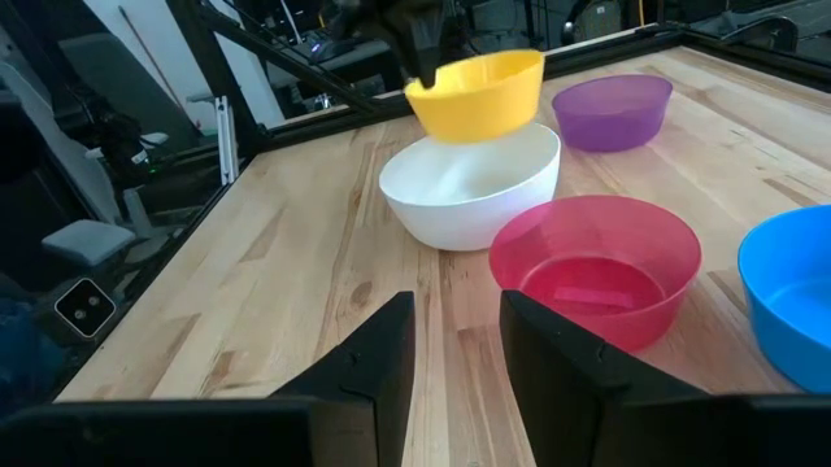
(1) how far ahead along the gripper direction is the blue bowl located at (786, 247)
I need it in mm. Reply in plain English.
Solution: The blue bowl located at (786, 247) lies ahead of the gripper tips, along the gripper axis, by 123 millimetres.
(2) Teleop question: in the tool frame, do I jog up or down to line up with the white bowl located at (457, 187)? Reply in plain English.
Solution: In gripper coordinates, pointing straight at the white bowl located at (457, 187) requires the gripper to move down.
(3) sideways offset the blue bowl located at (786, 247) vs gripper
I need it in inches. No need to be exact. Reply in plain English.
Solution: Compared with the fingertips, the blue bowl located at (786, 247) sits off to the side by 8 inches right.
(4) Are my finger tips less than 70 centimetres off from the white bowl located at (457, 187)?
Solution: yes
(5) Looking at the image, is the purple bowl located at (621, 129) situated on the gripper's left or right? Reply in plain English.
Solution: Measured against the claw, the purple bowl located at (621, 129) lies right.
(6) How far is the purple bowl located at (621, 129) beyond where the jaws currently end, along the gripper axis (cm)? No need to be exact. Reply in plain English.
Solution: The fingertips would come level with the purple bowl located at (621, 129) after a forward move of 32 centimetres.
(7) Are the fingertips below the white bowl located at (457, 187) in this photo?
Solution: Yes.
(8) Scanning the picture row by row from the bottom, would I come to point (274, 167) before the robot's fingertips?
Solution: No.
